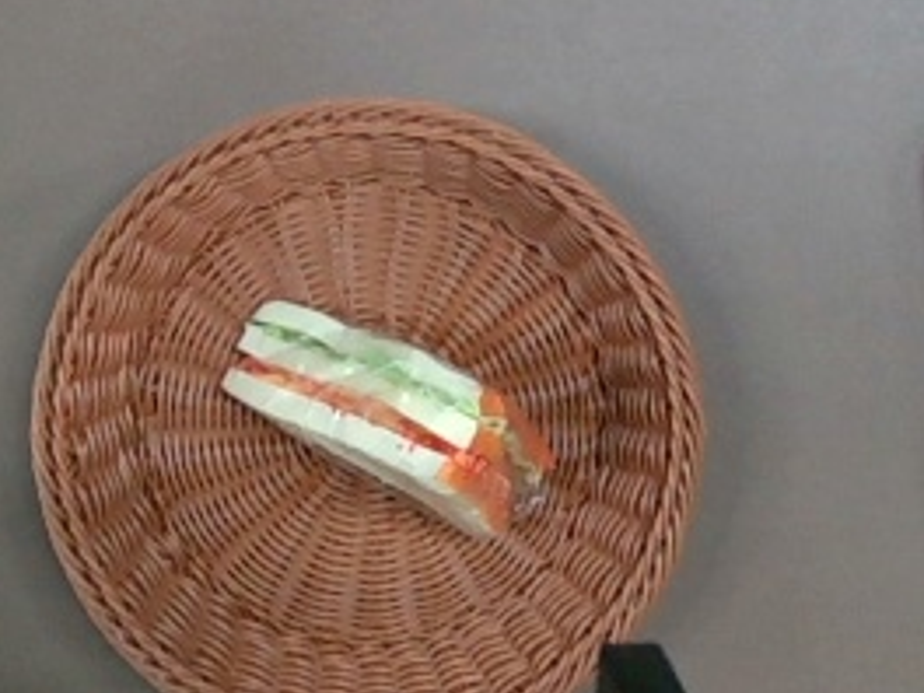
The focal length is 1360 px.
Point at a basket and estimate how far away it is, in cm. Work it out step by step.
Pixel: (302, 607)
Opposite edges: (33, 430), (701, 430)
Apparent size = 701 - 33 = 668 px
Actual size: about 29.4 cm
Depth = focal length * actual size / apparent size = 1360 * 29.4 / 668 = 59.9 cm
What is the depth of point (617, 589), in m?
0.61
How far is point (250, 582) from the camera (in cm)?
64.0
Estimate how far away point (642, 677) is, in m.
0.14
